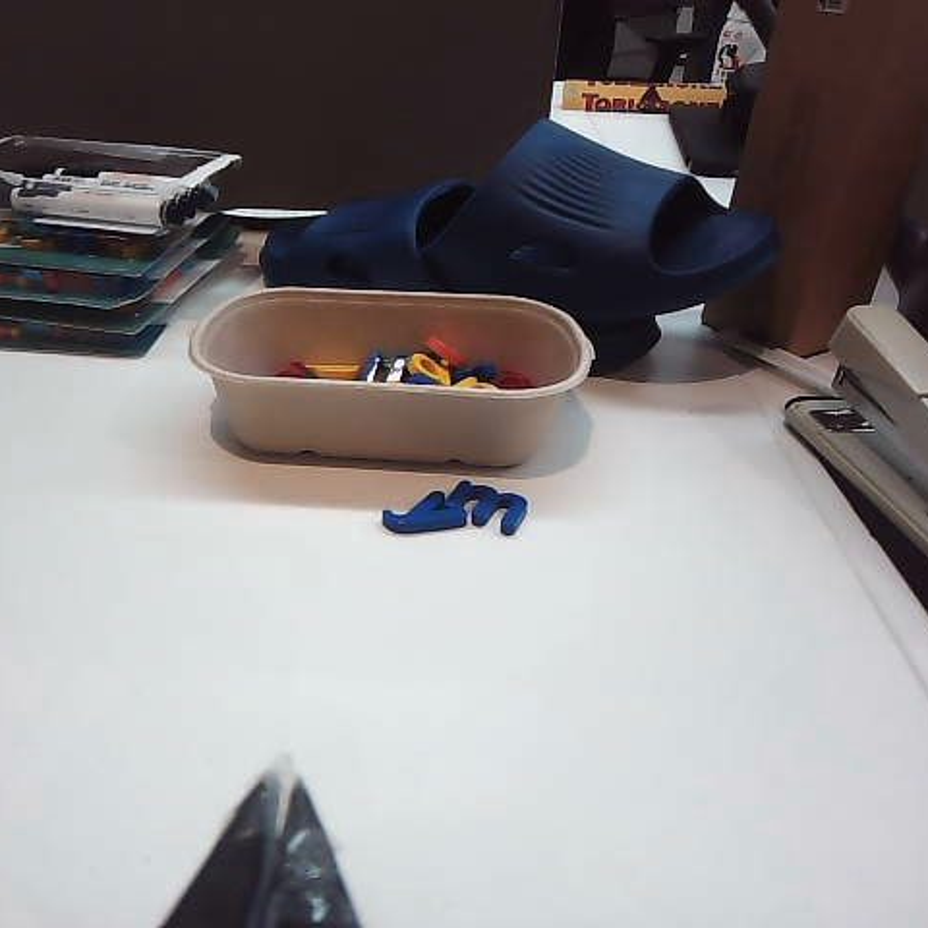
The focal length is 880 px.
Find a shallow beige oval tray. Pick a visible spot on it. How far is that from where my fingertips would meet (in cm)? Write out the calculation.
Where the fingertips would meet: pixel (280, 803), depth ~ 9.6 cm
Shallow beige oval tray: pixel (389, 418), depth ~ 39.7 cm
Forward = object depth - fingertip depth = 39.7 - 9.6 = 30.1 cm
Right of the fingertips ~ 2.1 cm
Down from the fingertips ~ -5.6 cm
Straight-line distance = sqrt(forward**2 + right**2 + down**2) = sqrt(30.1**2 + 2.1**2 + (-5.6)**2) = 30.7 cm
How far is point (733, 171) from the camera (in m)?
0.879
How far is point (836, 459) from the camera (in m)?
0.414
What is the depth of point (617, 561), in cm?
36.0
